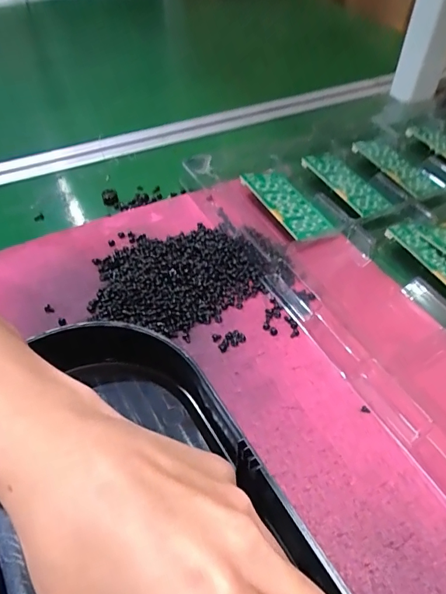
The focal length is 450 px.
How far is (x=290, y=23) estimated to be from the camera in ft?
3.794

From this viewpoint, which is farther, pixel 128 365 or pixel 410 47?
pixel 410 47

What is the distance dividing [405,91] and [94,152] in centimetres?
37.4

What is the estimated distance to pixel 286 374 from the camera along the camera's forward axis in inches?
11.42

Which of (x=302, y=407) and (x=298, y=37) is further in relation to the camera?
(x=298, y=37)

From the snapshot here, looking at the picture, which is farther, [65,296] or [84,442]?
[65,296]

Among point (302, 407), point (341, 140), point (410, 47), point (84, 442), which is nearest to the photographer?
point (84, 442)

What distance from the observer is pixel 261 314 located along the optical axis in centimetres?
32.1

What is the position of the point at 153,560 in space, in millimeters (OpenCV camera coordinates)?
(-23, 85, 145)

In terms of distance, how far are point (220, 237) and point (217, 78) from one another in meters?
0.785

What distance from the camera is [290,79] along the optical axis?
4.035 feet

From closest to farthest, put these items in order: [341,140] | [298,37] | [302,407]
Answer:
[302,407] → [341,140] → [298,37]

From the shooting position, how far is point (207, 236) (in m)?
0.361

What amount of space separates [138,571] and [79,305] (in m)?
0.217

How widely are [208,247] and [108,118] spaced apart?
1.579 feet

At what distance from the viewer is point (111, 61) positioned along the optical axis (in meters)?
0.557

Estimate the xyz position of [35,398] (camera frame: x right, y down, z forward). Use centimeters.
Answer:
(-7.7, 4.2, 18.4)

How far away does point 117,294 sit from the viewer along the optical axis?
0.323 m

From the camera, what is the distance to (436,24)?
482 mm

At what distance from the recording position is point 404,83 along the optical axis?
1.747ft

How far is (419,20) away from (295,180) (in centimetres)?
24.1

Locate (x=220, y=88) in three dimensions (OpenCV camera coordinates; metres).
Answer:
(-0.005, -0.480, 1.032)

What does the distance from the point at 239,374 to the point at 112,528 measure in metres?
0.152
